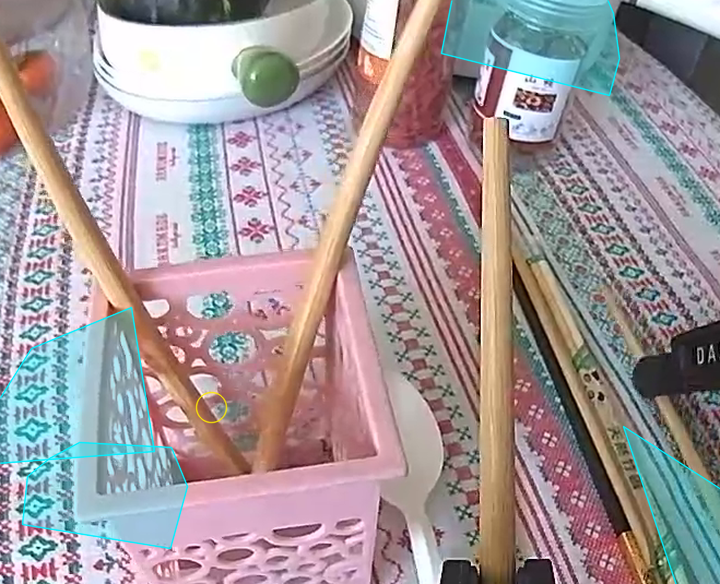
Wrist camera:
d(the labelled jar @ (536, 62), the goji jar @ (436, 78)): 61 mm
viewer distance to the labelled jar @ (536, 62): 354 mm
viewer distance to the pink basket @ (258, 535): 167 mm
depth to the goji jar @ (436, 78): 386 mm
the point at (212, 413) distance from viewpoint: 218 mm
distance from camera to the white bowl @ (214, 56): 367 mm
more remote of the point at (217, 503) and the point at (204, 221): the point at (204, 221)
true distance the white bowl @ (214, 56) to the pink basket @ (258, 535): 288 mm
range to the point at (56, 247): 340 mm
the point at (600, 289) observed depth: 344 mm
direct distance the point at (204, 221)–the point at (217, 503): 233 mm
